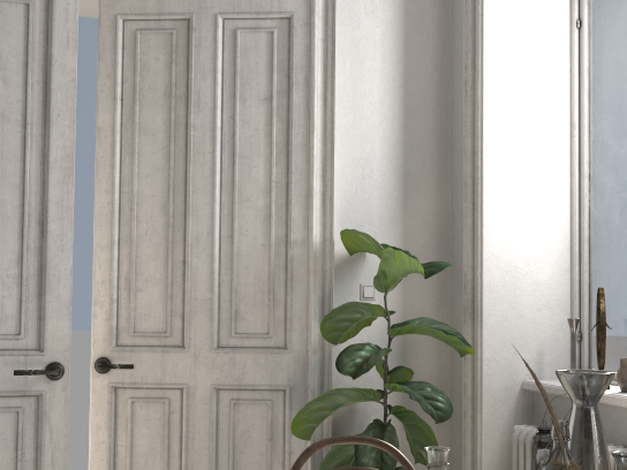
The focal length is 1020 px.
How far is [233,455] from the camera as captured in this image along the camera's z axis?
4824 mm

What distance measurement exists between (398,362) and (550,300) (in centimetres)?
78

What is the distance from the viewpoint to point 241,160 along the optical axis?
4.91m

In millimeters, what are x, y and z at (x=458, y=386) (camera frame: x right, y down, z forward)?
(696, 728, 4874)

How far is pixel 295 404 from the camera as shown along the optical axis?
4781mm

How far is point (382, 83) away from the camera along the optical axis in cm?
497

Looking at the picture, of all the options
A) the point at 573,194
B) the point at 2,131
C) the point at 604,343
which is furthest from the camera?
the point at 573,194

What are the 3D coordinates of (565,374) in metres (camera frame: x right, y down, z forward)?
(0.48, 0.27, 1.94)

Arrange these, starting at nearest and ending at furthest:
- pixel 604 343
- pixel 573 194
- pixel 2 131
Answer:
pixel 604 343, pixel 2 131, pixel 573 194

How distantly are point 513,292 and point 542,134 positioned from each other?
0.76 m

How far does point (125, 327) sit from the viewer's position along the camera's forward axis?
16.2 ft

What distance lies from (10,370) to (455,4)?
107 inches

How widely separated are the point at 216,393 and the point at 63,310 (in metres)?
0.83

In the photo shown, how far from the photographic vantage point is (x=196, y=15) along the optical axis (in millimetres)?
4967

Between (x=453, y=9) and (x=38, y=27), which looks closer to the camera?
(x=38, y=27)

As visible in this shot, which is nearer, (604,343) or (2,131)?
(604,343)

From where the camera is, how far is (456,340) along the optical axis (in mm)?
4479

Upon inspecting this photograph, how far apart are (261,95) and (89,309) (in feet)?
136

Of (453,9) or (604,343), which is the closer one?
(604,343)

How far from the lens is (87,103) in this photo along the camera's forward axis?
4393 centimetres

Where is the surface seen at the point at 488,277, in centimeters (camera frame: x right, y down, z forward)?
(80, 19, 466)

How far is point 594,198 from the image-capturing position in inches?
185

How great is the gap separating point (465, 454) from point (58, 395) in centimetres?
185
